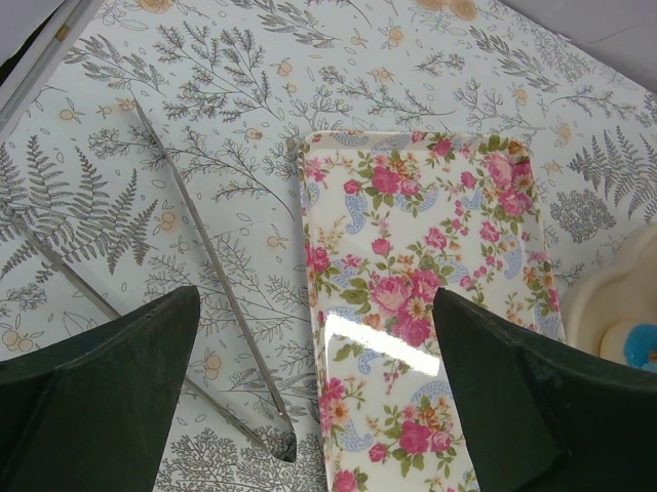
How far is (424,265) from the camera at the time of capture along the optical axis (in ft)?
1.08

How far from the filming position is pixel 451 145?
0.35 meters

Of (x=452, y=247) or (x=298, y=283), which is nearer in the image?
(x=298, y=283)

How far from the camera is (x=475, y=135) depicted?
13.97 inches

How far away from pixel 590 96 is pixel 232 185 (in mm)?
383

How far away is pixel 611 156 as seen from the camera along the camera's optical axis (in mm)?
407

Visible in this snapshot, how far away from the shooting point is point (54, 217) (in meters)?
0.28

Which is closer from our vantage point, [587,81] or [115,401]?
[115,401]

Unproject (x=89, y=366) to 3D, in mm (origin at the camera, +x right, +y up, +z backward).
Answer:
(-46, -23, -79)

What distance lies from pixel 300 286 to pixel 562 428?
0.793 feet

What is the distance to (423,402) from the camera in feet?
1.01

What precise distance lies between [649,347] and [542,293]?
0.09 metres

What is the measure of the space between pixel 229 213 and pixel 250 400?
0.14 metres

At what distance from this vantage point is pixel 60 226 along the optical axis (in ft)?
0.91

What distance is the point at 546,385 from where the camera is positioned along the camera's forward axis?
0.08 metres

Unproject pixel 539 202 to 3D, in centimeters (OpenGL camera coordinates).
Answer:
(20.5, 4.4, -37.5)

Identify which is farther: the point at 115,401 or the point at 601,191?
the point at 601,191
